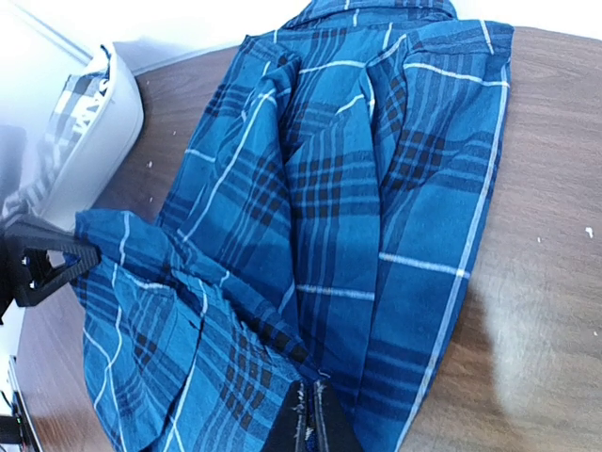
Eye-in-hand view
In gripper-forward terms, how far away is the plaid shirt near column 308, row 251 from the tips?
105 millimeters.
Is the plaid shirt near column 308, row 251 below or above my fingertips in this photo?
Above.
